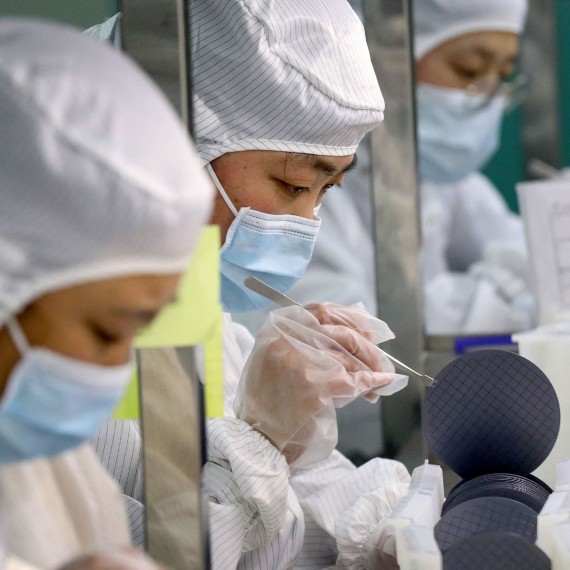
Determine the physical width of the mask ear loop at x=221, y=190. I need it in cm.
0.4cm

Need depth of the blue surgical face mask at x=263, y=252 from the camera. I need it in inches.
38.5in

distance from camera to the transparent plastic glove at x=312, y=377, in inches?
34.6in

